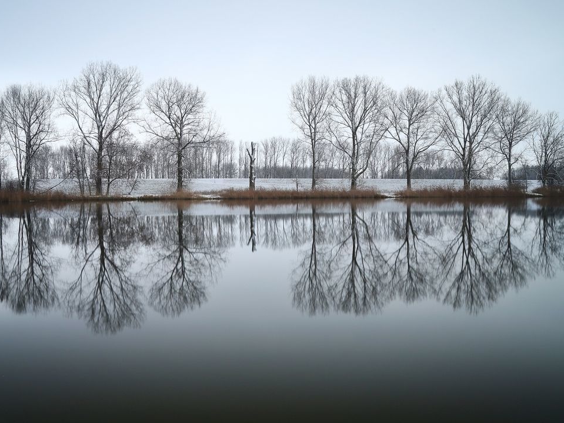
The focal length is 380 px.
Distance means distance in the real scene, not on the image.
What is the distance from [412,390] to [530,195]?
34960mm

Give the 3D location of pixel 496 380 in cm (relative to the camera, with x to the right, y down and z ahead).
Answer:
(141, 112, 265)

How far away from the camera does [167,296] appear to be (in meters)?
4.50

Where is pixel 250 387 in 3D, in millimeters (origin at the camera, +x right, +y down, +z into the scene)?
(-205, 1133, 2443)

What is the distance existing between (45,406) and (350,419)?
5.83 ft

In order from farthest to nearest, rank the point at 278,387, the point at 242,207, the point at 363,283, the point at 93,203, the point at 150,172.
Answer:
the point at 150,172 → the point at 93,203 → the point at 242,207 → the point at 363,283 → the point at 278,387

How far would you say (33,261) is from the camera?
6401mm

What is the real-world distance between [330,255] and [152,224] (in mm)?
7209

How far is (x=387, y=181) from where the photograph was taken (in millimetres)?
51880

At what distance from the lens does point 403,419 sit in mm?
2172

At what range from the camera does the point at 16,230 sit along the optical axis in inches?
404

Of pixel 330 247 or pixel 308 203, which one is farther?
pixel 308 203

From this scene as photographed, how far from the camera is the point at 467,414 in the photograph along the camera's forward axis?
2228 mm

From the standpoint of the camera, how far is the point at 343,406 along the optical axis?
2.27 meters

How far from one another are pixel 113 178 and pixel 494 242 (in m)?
27.9

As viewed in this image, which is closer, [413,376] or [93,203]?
[413,376]

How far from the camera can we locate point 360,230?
419 inches

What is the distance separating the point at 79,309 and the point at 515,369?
403 cm

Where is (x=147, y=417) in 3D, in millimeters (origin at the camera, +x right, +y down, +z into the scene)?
(-761, 1164, 2085)

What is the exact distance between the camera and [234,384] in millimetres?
2466

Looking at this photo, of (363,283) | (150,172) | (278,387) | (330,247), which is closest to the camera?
(278,387)

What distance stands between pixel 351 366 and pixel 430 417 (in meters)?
0.67

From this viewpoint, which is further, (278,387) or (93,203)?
(93,203)
